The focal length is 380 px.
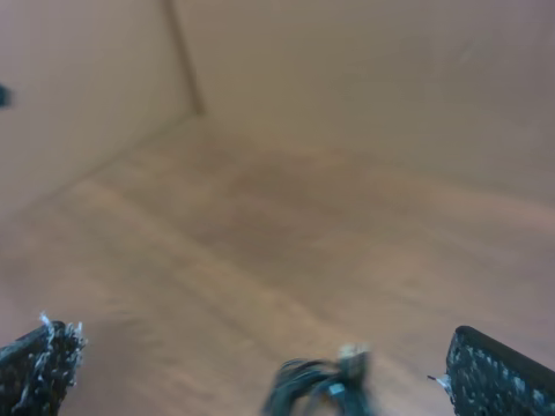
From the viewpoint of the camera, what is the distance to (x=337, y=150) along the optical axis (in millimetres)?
832

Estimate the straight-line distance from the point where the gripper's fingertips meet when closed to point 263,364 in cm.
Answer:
40.8

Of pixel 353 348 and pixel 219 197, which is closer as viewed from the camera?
pixel 353 348

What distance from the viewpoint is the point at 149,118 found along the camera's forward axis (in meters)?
1.06

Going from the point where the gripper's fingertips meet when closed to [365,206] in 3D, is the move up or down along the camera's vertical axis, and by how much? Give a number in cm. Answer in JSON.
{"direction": "up", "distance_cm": 3.7}

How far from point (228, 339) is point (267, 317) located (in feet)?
0.20

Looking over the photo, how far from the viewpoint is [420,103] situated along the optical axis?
25.83 inches

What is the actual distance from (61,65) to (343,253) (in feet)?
2.52

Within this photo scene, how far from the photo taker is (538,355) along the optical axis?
0.42 meters

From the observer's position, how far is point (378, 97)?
27.79 inches

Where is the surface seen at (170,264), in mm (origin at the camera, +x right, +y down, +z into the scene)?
(-185, 97, 644)

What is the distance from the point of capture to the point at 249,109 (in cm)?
98.9

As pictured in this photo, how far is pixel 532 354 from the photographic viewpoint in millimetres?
421

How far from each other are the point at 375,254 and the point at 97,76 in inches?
31.13

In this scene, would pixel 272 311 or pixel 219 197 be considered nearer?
pixel 272 311

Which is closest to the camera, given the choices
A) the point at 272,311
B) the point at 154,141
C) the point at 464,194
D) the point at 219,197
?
the point at 272,311

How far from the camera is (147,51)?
983 mm

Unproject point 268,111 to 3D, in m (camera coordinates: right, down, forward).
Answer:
(-0.022, -0.243, 0.943)

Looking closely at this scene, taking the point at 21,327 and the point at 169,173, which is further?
the point at 169,173

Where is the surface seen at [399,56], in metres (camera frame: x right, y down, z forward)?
(0.205, -0.256, 0.633)

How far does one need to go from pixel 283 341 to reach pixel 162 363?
16.6 cm

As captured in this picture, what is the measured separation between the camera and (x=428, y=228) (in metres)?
0.60

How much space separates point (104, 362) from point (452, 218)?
22.17 inches

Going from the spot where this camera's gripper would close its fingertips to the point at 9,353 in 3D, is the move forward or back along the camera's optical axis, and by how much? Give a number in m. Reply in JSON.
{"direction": "back", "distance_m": 0.025}

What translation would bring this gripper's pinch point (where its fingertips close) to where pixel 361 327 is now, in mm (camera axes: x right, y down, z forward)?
(110, 119, 390)

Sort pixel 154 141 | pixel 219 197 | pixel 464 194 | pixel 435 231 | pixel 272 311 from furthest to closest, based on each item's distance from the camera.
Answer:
pixel 154 141 > pixel 219 197 > pixel 464 194 > pixel 435 231 > pixel 272 311

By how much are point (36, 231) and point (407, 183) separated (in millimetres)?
783
